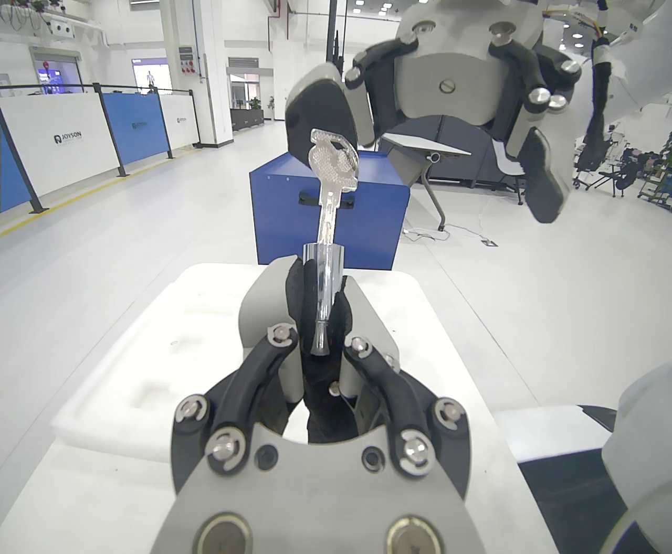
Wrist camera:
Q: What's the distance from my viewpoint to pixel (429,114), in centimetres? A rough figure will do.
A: 14 cm
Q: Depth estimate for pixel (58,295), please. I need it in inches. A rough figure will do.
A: 56 in
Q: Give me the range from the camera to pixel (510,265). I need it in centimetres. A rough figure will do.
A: 204 cm
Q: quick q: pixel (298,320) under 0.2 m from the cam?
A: yes
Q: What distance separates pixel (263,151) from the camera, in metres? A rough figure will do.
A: 5.47 m
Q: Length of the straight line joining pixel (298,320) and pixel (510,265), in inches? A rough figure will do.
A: 99 in
